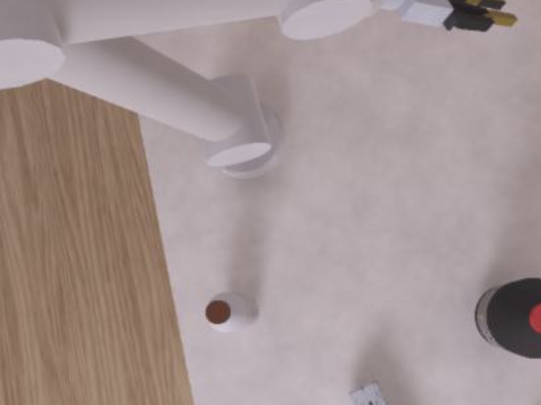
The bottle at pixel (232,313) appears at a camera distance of 1.001 metres.
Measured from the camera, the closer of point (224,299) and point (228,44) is point (224,299).
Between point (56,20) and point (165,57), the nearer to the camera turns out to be point (56,20).
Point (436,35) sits 1.139 metres from the camera.
